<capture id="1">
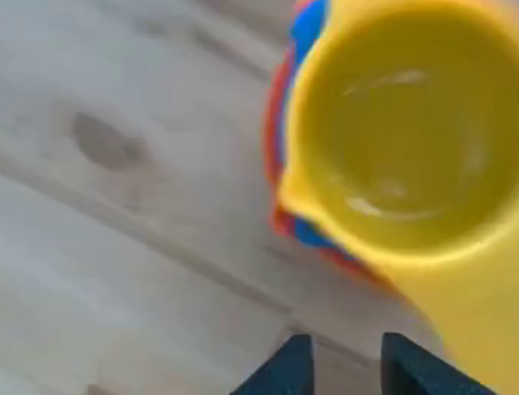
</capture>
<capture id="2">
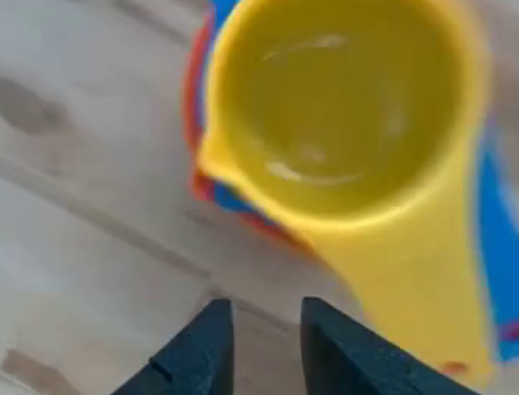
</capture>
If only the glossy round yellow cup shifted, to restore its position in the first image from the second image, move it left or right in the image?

Right.

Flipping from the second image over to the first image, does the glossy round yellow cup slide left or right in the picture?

Right.

